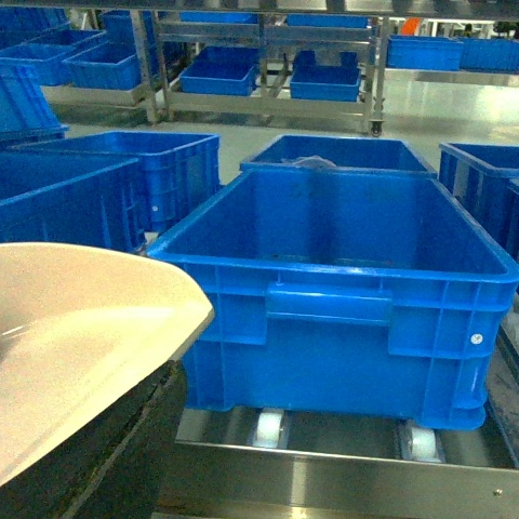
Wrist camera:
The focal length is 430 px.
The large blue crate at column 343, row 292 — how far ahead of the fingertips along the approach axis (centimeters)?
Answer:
Roughly 21.7 cm
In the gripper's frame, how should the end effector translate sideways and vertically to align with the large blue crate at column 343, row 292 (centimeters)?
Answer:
Right: 0.7 cm, then down: 12.3 cm
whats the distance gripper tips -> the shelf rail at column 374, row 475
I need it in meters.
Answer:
Roughly 0.298 m
